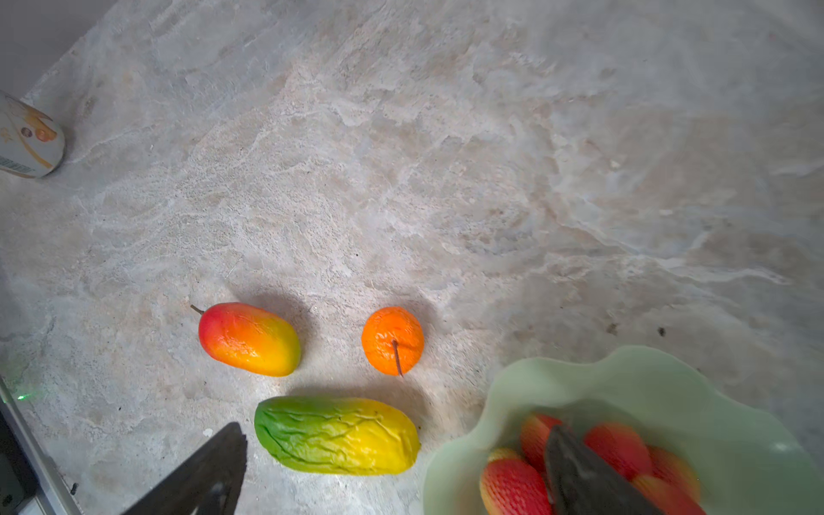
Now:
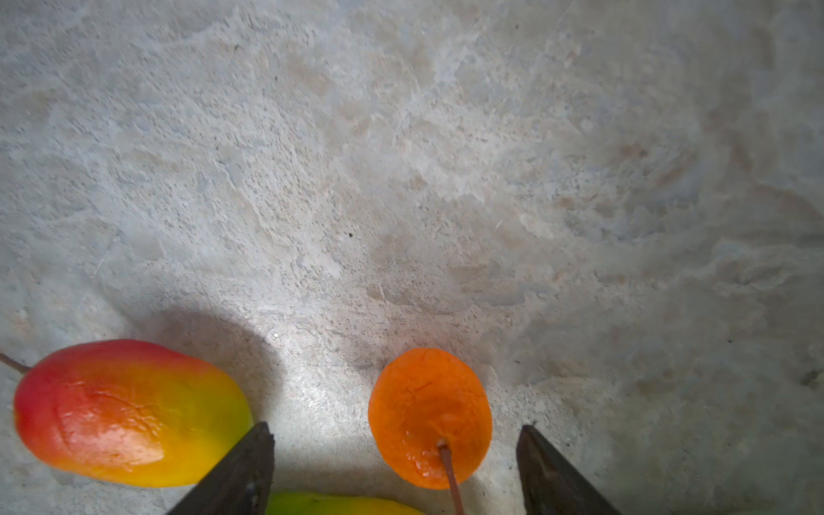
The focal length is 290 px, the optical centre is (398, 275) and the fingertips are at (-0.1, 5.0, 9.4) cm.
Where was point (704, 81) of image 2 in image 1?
[526, 179]
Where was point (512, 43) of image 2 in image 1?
[434, 167]
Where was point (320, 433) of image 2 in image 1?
[336, 365]
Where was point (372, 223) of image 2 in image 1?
[368, 249]
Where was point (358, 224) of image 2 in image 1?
[361, 249]
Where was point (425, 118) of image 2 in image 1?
[394, 199]
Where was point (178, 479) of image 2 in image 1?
[267, 371]
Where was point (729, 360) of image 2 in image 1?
[563, 318]
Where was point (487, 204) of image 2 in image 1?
[425, 238]
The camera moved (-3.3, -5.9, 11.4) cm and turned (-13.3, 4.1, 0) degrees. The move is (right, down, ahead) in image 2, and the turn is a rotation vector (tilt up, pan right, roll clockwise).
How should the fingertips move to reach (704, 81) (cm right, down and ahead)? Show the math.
Same point in image 1: (526, 179)
Lens distortion: small
Corrected for the turn = (526, 179) rotated by (13.3, -4.1, 0) degrees = (515, 101)
Parallax in x = 515 - 704 = -189 px
Pixels from centre = 515 - 398 = 117 px
Depth = (focal length × move right - pixels from centre × move ahead) / parallax = (290 × (-3.3) - 117 × 11.4) / (-189) = (-957 - 1333.8) / (-189) = -2290.8 / (-189) = 12.1 cm
Right of the camera ≈ 12.8 cm
Down from the camera ≈ -7.6 cm
Offset = (right, down, depth) - fingertips = (12.8, -7.6, 12.1) - (-0.1, 5.0, 9.4) = (12.9, -12.6, 2.7) cm
Between the fingers? no
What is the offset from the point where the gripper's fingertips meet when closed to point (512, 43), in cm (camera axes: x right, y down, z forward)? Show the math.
Same point in image 1: (434, 167)
Lens distortion: small
Corrected for the turn = (434, 167) rotated by (13.3, -4.1, 0) degrees = (416, 83)
Parallax in x = 416 - 512 = -96 px
Pixels from centre = 416 - 398 = 18 px
Depth = (focal length × move right - pixels from centre × move ahead) / parallax = (290 × (-3.3) - 18 × 11.4) / (-96) = (-957 - 205.2) / (-96) = -1162.2 / (-96) = 12.1 cm
Right of the camera ≈ 4.8 cm
Down from the camera ≈ -9.1 cm
Offset = (right, down, depth) - fingertips = (4.8, -9.1, 12.1) - (-0.1, 5.0, 9.4) = (4.9, -14.1, 2.7) cm
Between the fingers? no
